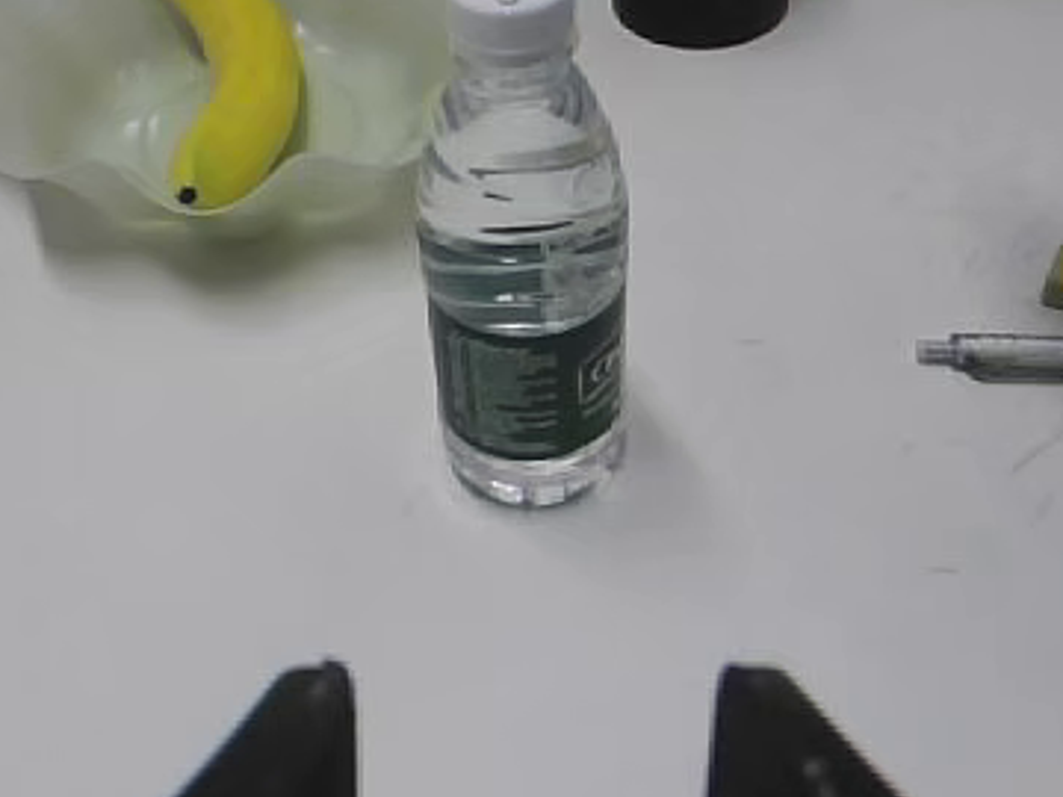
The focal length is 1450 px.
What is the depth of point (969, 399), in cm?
47.4
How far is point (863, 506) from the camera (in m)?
0.45
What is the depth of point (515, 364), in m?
0.40
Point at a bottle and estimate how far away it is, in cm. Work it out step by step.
Position in the image: (524, 181)
Edges: (420, 227), (624, 227)
Apparent span = 624 − 420 = 204 px
Physical span ≈ 5.4 cm
Depth = focal length × physical span ÷ apparent span = 1450 × 5.4 ÷ 204 = 38.4 cm
